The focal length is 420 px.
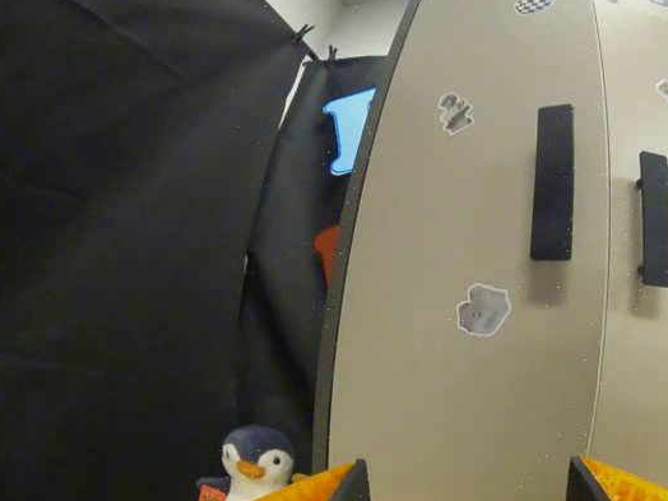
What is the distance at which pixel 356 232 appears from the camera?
38.3cm

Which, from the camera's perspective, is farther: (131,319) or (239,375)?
(239,375)

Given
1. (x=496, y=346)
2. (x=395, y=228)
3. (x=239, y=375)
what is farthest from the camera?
(x=239, y=375)

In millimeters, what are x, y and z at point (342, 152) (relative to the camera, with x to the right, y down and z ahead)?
(10, -323, 1191)

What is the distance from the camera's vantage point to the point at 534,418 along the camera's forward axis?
0.228 metres

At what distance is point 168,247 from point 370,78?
89.4 cm

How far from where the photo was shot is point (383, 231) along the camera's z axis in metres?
0.362

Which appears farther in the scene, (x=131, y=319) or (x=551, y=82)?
(x=131, y=319)

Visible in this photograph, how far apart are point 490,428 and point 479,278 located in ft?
0.409

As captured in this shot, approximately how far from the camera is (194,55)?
89.8 centimetres

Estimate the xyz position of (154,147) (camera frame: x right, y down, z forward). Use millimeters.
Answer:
(-439, -268, 869)

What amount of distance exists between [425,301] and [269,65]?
46.28 inches

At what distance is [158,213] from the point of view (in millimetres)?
891

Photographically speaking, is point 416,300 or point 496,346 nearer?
point 496,346

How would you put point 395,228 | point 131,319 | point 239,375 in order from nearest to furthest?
1. point 395,228
2. point 131,319
3. point 239,375

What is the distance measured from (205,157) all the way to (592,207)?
956mm

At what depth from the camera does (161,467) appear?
2.600 ft

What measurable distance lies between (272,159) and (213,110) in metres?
0.294

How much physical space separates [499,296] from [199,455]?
930 mm

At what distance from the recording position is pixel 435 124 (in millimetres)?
362

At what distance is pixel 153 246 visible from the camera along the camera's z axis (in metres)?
0.880

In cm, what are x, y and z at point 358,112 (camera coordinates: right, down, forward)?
(4.9, -47.9, 122.0)

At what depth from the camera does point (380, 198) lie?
14.79 inches
